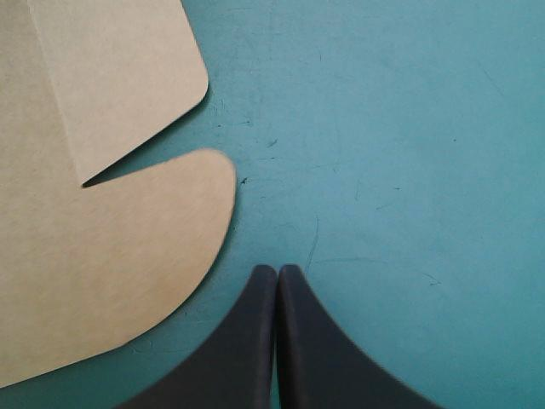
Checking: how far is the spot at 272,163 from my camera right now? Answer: I'd say 28.3 cm.
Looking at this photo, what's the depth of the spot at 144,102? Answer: Approximately 28.9 cm.
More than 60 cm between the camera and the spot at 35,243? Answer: No
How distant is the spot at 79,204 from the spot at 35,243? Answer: They're about 3.5 cm apart.
